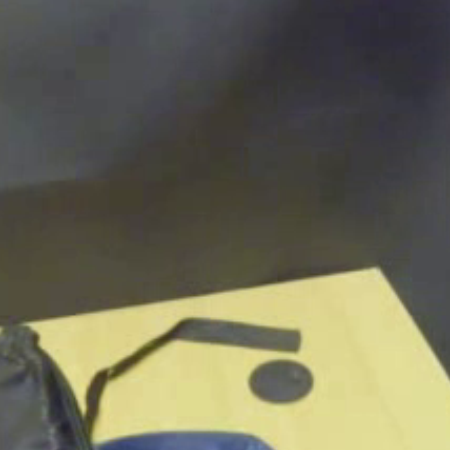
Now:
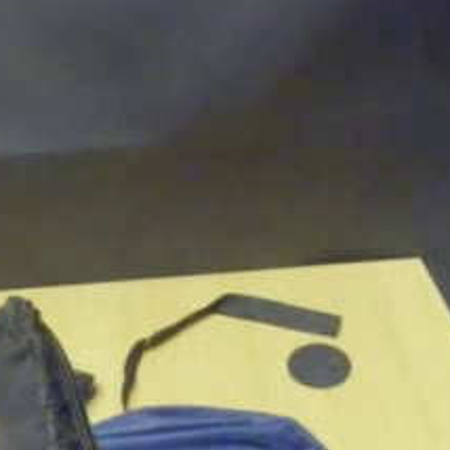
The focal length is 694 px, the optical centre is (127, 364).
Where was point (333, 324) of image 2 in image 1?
[293, 340]
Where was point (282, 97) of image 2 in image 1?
[219, 118]
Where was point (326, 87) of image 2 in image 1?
[262, 104]
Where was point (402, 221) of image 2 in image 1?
[354, 232]
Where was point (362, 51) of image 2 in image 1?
[293, 65]
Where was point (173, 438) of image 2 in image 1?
out of view
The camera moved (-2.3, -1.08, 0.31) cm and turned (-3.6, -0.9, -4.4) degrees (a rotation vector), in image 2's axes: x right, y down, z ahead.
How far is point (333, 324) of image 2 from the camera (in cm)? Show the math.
Same point in image 1: (293, 340)
Lens distortion: too large to triangulate
Depth ~ 62.2 cm
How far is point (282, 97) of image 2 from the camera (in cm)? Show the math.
Same point in image 1: (219, 118)
Lens distortion: too large to triangulate
Depth ~ 52.7 cm
